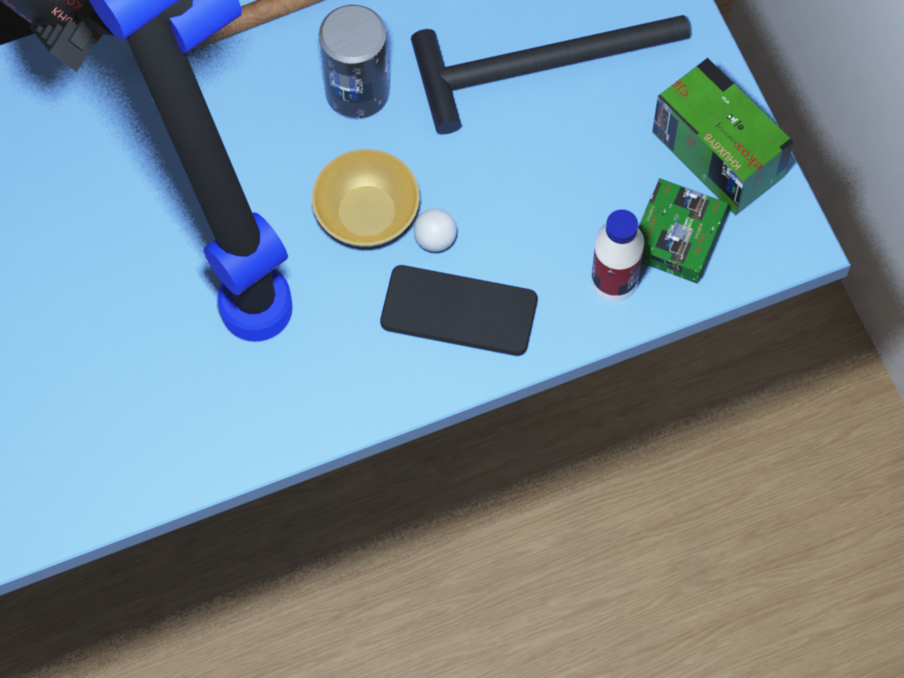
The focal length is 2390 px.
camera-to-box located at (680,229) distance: 8 feet
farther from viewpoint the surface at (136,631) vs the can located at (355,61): the surface at (136,631)
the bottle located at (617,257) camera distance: 7 feet
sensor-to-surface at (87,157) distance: 8 feet
